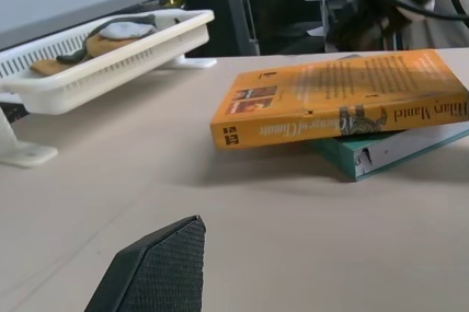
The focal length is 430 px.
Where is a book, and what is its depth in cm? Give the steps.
Location: (396, 91)
Endpoints: (215, 112), (461, 84)
Span in pixels = sqrt((461 - 215)^2 + (112 - 84)^2) = 248 px
Physical span ≈ 22.2 cm
Depth = focal length * physical span / span in pixels = 430 * 22.2 / 248 = 38.5 cm
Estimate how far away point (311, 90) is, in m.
0.42
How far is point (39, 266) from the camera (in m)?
0.33
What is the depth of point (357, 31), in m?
0.42
